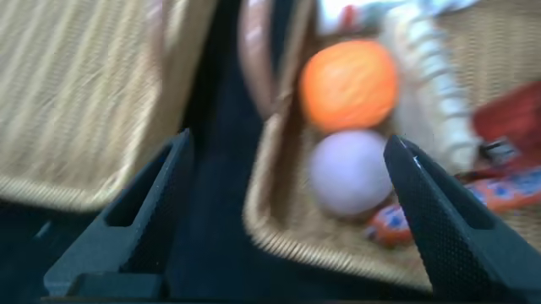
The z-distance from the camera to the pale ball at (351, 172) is 19.8 cm.
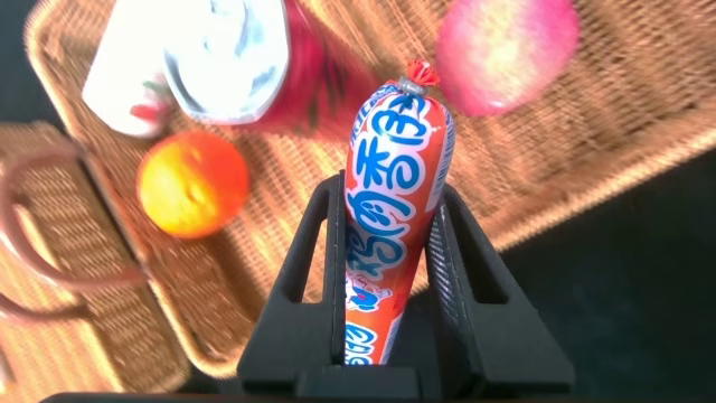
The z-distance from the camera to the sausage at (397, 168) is 9.0 cm.
